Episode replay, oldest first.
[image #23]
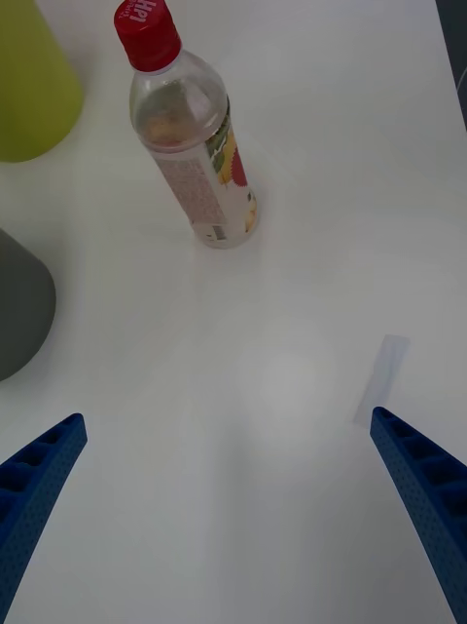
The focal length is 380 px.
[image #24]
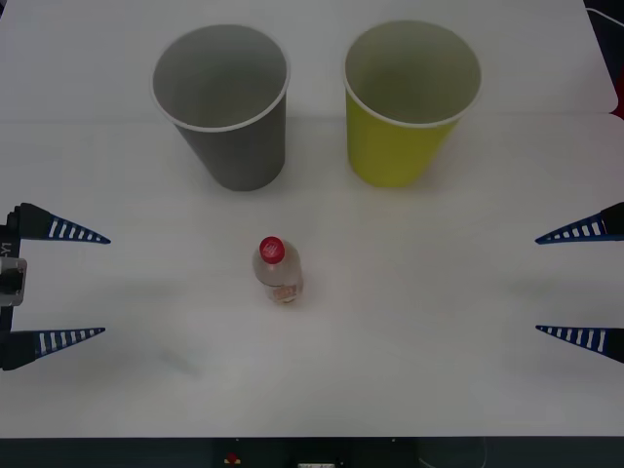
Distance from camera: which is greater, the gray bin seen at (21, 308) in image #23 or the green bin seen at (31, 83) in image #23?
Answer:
green bin
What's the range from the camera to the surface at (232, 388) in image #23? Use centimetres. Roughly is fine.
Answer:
34
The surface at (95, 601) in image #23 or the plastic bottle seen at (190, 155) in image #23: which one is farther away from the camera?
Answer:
surface at (95, 601) in image #23
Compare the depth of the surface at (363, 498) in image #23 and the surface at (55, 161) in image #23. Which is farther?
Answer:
surface at (55, 161) in image #23
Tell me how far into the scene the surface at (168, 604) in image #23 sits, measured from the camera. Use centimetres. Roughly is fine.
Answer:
31
